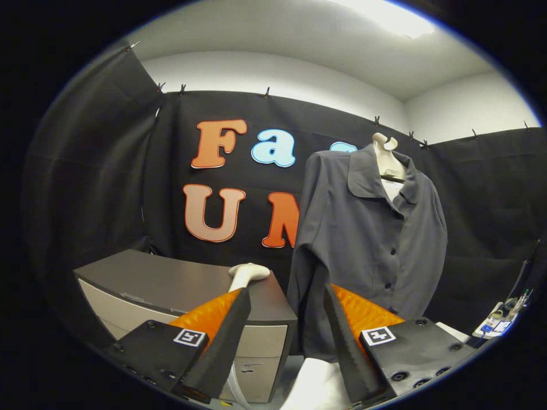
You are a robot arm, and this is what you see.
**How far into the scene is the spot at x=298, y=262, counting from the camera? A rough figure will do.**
approx. 0.36 metres

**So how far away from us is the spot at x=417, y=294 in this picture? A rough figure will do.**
approx. 0.36 metres

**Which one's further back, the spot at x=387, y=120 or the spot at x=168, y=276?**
the spot at x=387, y=120

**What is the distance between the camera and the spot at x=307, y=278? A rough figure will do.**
approx. 0.37 metres

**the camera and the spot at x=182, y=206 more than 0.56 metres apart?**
yes

